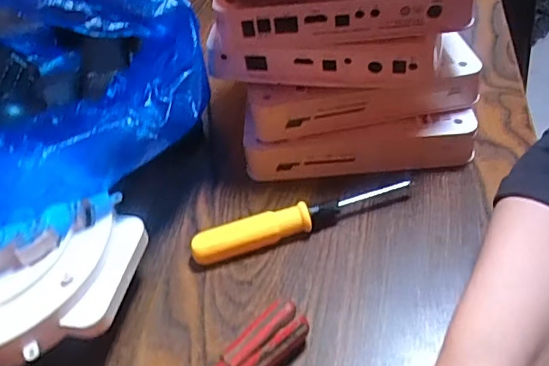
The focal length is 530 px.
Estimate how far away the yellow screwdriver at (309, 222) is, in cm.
37.2
